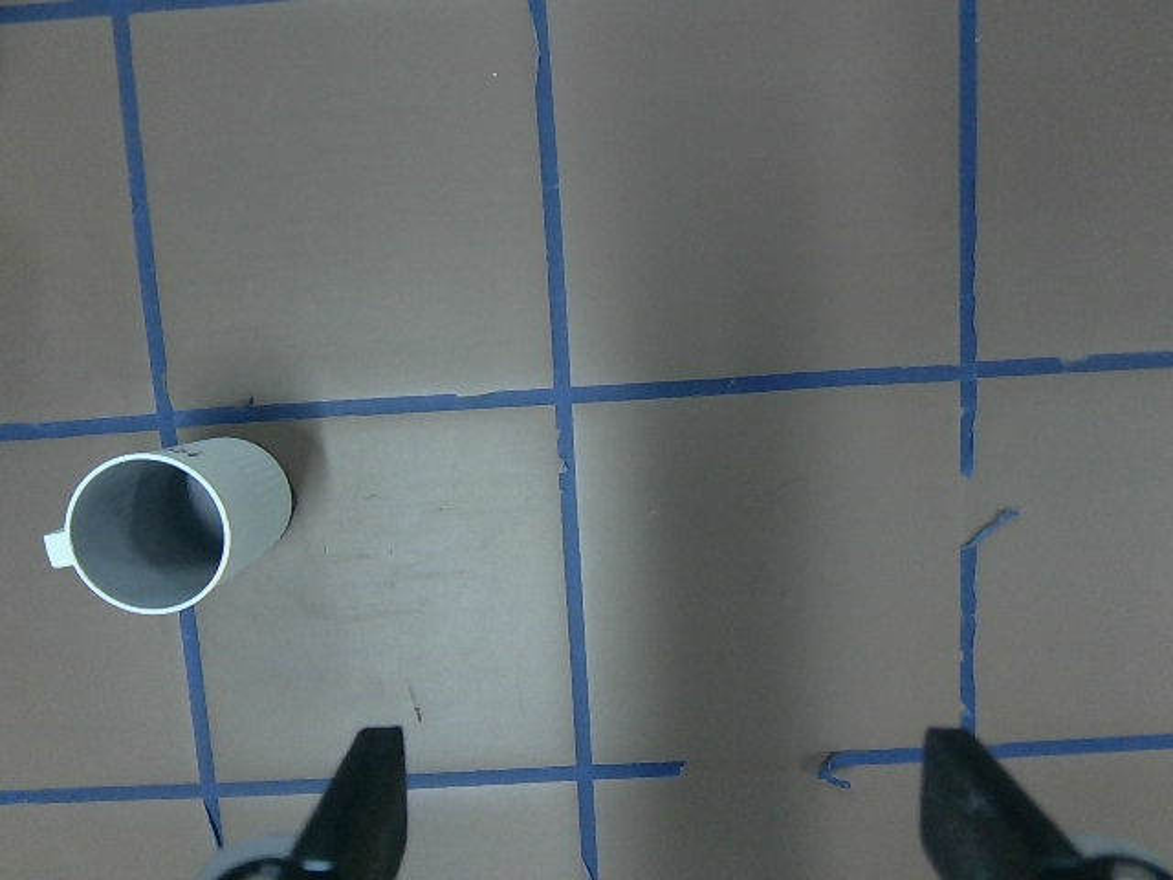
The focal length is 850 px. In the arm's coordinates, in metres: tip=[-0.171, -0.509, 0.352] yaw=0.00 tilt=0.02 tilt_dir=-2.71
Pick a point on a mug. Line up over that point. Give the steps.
Mug: pixel (165, 523)
Going straight down, the gripper lands at: (623, 472)
Offset right in the picture ≈ -0.272 m
Offset up in the picture ≈ -0.027 m
Picture right, in the arm's axes = (cos(yaw), sin(yaw)) = (cos(0.00), sin(0.00)) = (1.000, 0.000)
Picture up, in the arm's axes = (-sin(yaw), cos(yaw)) = (0.000, 1.000)
Move = offset right × picture right + offset up × picture up = -0.272 × (1.000, 0.000) + (-0.027) × (0.000, 1.000) = (-0.272, -0.027) m
New position = tip + move = (-0.171, -0.509) + (-0.272, -0.027) = (-0.443, -0.536) m
Distance to move = √((-0.272)² + (-0.027)²) = 0.273 m
Lined up already (within 0.02 m)? 0.273 ≥ 0.02, so no
